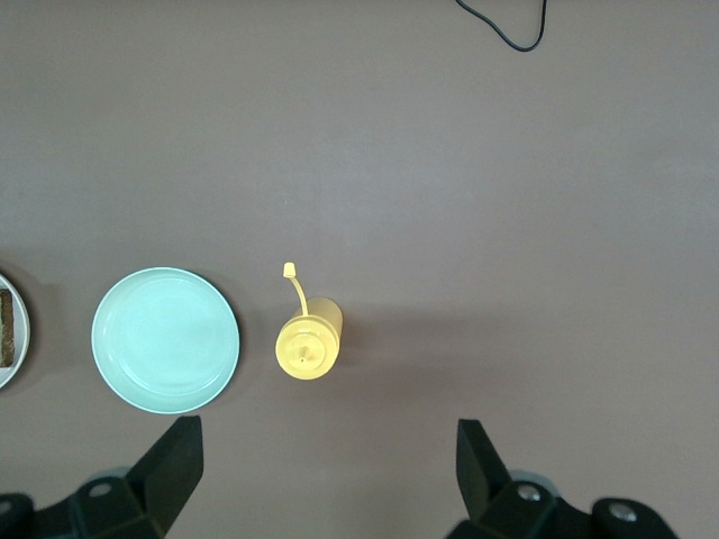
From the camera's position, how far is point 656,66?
1.844ft

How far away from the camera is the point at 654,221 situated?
0.576m

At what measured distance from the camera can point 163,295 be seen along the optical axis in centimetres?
58.6

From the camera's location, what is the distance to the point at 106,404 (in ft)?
1.994

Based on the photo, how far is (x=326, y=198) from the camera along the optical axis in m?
0.582

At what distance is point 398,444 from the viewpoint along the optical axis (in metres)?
0.604

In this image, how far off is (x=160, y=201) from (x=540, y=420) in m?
0.602

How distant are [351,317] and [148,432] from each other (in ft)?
1.088

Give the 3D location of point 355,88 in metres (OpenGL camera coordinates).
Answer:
(-0.009, 0.242, -0.571)

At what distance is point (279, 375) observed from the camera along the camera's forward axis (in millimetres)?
600

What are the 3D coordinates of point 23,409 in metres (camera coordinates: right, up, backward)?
(-0.480, -0.195, -0.610)

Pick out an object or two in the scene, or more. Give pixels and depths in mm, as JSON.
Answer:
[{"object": "beige plate", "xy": [21, 347], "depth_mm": 588}, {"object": "round mint-green plate", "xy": [164, 338], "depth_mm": 592}, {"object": "yellow plastic squeeze bottle", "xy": [309, 343], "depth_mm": 420}]

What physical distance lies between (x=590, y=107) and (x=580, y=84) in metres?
0.032

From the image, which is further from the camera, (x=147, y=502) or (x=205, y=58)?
(x=205, y=58)

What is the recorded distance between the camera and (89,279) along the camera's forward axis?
0.595 metres

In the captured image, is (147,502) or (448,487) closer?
(147,502)

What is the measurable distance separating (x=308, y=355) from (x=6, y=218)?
0.493 meters

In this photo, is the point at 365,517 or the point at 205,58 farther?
the point at 365,517
